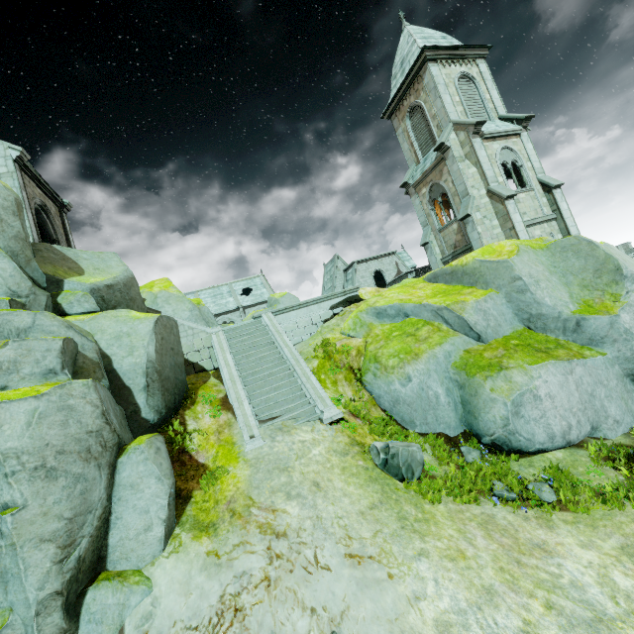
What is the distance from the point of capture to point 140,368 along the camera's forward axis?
9008 mm

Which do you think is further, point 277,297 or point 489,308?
point 277,297

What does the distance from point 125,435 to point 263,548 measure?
4.23 m

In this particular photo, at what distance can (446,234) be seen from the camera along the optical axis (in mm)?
22203

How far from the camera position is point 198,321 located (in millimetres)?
22219

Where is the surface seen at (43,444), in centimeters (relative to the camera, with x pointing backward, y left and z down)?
(-567, 490, 228)

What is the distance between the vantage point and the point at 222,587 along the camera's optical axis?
618 cm

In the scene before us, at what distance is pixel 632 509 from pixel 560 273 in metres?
8.03

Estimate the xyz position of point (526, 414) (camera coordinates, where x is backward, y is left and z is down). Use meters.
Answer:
(-9.82, -6.49, 3.02)

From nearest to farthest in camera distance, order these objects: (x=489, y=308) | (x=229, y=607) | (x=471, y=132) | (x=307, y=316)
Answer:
(x=229, y=607) → (x=489, y=308) → (x=307, y=316) → (x=471, y=132)

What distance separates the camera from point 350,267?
4100 centimetres

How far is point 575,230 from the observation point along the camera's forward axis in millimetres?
19578

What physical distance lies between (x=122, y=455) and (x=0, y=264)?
616cm

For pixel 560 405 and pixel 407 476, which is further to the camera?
pixel 560 405

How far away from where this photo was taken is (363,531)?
7.00 meters

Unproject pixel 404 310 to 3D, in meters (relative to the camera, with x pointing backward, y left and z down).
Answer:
(-14.02, -3.88, -0.28)

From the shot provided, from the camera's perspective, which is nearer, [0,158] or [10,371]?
[10,371]

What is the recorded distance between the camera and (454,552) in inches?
263

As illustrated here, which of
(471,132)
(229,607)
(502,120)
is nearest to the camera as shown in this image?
(229,607)

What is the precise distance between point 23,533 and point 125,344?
4.89 meters

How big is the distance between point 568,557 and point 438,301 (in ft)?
28.2

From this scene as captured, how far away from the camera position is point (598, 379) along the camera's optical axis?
1045 centimetres

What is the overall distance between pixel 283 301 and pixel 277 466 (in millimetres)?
17782
